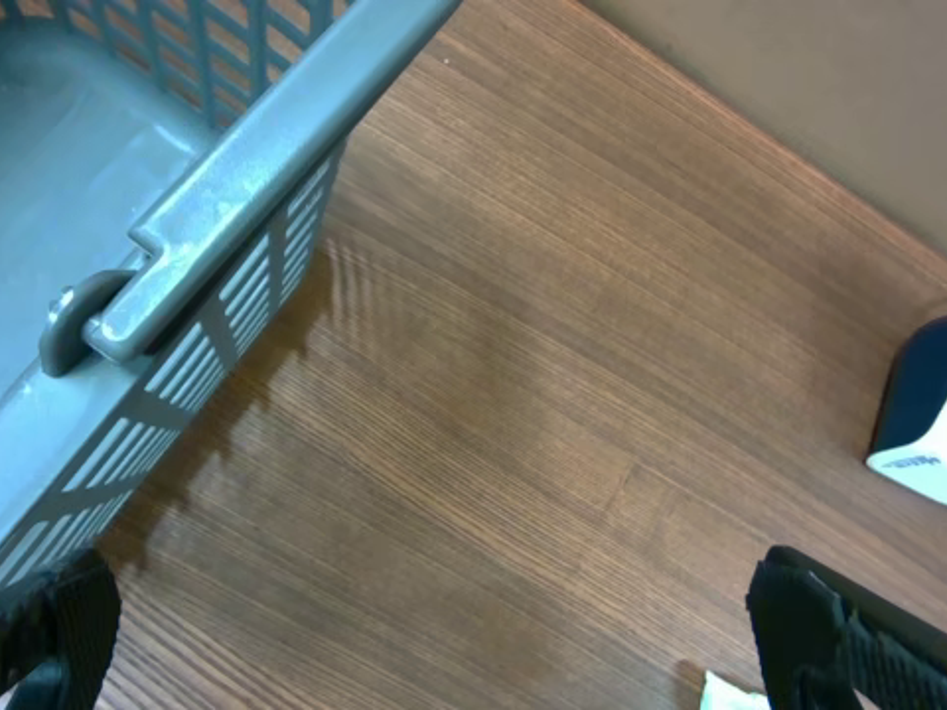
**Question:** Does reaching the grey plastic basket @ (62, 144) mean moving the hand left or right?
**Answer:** Left.

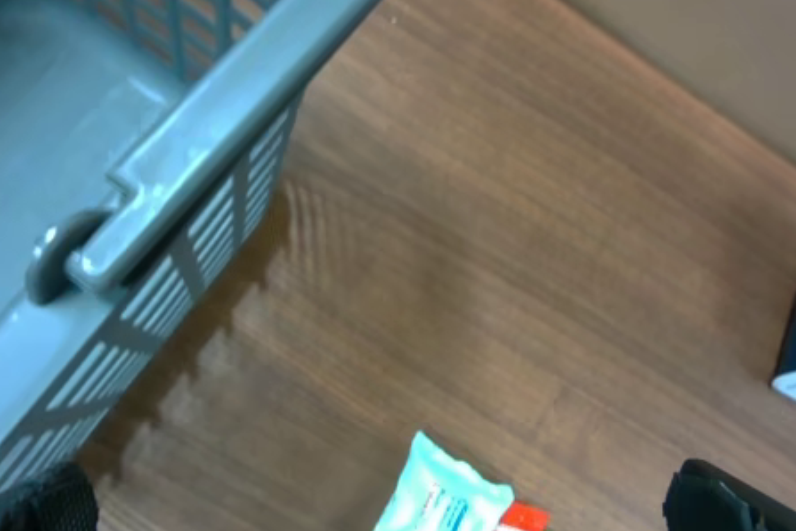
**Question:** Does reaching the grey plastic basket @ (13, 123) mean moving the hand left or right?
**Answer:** Left.

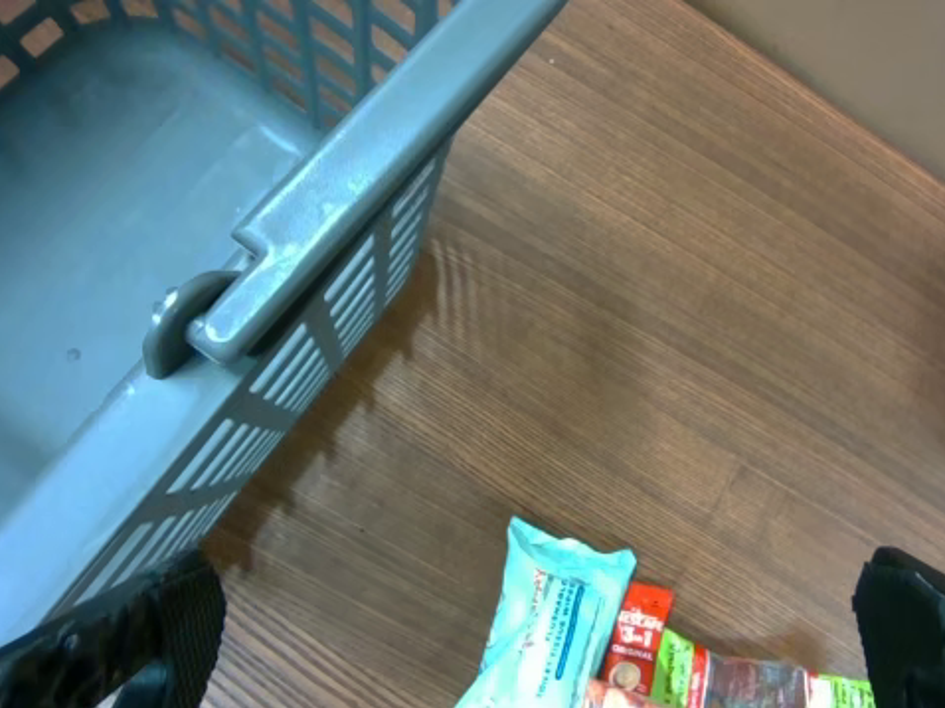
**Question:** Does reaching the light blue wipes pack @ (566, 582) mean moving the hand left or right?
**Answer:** Right.

